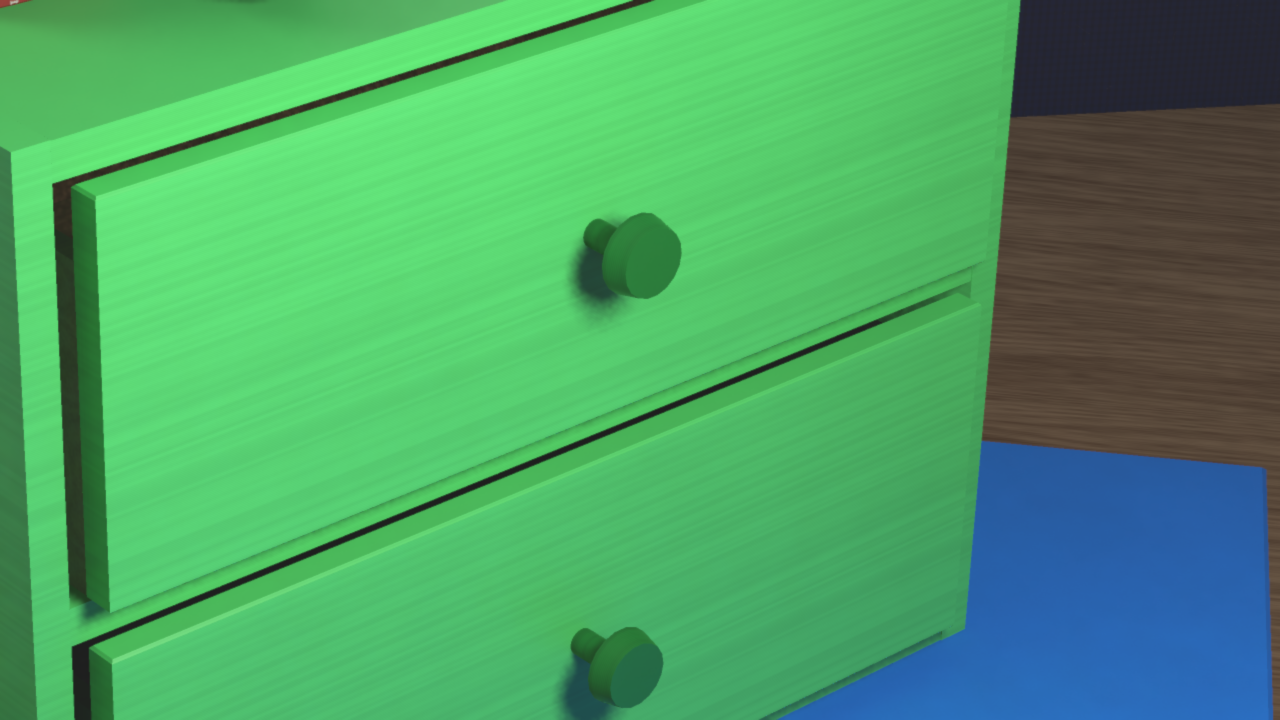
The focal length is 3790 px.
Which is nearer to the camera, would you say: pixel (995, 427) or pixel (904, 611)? pixel (904, 611)
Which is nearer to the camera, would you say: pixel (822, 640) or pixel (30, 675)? pixel (30, 675)
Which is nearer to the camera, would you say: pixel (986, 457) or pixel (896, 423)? pixel (896, 423)
